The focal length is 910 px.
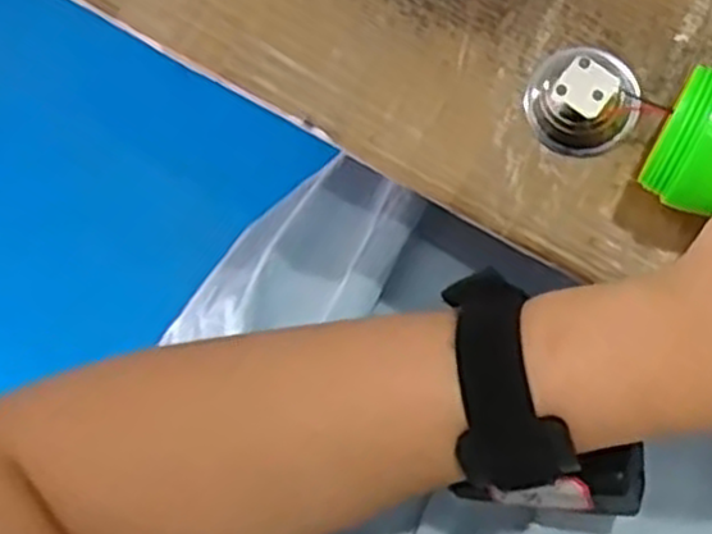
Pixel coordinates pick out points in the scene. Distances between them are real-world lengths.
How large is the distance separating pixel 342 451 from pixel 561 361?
0.255ft

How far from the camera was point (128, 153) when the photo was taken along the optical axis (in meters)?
1.394

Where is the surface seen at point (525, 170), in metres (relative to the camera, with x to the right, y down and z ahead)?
(0.065, -0.037, 0.346)

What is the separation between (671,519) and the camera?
1.284ft

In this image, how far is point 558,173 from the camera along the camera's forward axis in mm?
343

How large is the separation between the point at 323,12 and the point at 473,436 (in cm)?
18.2

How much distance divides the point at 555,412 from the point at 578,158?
0.354 ft

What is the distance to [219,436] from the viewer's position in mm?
309

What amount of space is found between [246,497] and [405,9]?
0.620 feet

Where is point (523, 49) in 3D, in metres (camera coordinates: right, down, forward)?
(0.066, -0.087, 0.353)

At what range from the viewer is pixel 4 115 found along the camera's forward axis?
1395mm

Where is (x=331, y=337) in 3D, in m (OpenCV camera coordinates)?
(-0.006, 0.023, 0.322)

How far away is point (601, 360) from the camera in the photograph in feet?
0.897

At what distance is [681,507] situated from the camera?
39.3 cm

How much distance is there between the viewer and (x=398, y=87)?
0.363 meters

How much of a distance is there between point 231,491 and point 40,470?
0.053 meters

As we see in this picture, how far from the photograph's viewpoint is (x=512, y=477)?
0.297m
